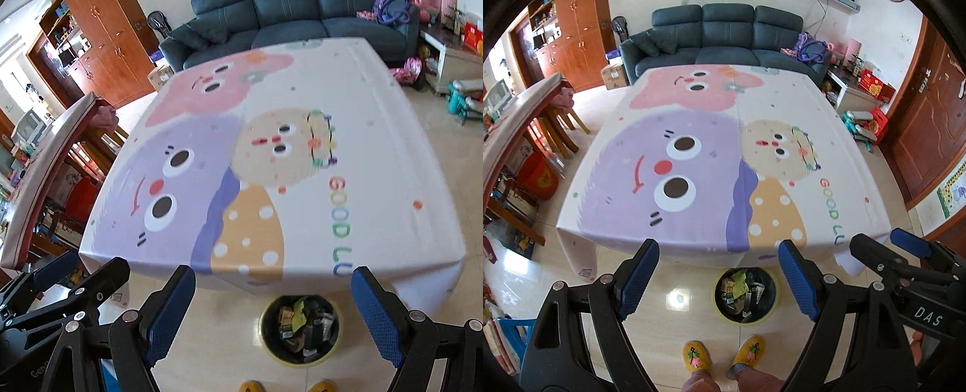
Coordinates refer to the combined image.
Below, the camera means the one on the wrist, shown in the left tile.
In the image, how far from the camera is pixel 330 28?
1.273 m

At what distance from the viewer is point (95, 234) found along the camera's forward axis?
367 mm

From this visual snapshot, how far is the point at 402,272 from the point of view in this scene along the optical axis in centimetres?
18.4

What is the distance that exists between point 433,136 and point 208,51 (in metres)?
1.723

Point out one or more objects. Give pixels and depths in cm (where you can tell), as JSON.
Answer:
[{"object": "small stool", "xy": [471, 103]}, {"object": "table", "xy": [300, 178], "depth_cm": 27.9}, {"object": "round bin", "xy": [302, 331], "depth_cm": 60.8}]

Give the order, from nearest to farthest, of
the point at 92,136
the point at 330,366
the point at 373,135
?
the point at 373,135
the point at 330,366
the point at 92,136

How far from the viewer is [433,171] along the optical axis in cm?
21.9

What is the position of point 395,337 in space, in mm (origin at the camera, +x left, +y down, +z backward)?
(-52, 49, -54)

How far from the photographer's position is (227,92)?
18.33 inches

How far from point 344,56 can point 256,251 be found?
498 mm

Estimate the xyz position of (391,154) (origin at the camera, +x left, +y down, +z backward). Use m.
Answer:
(-0.199, -0.060, -0.254)

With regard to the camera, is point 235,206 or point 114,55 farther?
point 114,55

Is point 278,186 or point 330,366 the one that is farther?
point 330,366

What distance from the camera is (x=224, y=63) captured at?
0.581 metres

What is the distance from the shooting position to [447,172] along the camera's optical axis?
0.811 meters

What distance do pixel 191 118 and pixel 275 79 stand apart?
19.4 centimetres

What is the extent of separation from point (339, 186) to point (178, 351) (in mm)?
982

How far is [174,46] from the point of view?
5.045 feet
